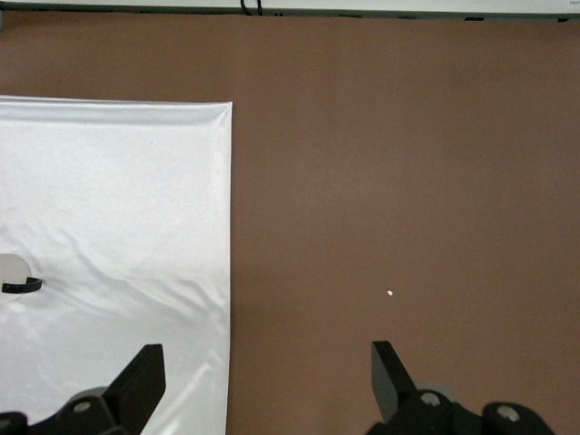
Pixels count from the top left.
### Compute the depth of the cloth located at (108, 199) in camera coordinates. Tell me briefly.
Close to 65.3 centimetres.

### Which lies at a shorter distance from the camera: the point located at (8, 270) or the spot at (129, 414)? Tell me briefly.
the spot at (129, 414)

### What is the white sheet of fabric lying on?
a brown surface

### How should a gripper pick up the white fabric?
Pinch it gently at an edge or corner and lift slowly, watching for anything resting on it.

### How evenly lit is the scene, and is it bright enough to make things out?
The light is soft and fairly even, and bright enough to see things clearly.

### How far is the spot at (373, 55) from me, looking through this camera? Tell me briefly.
66.9 centimetres from the camera.

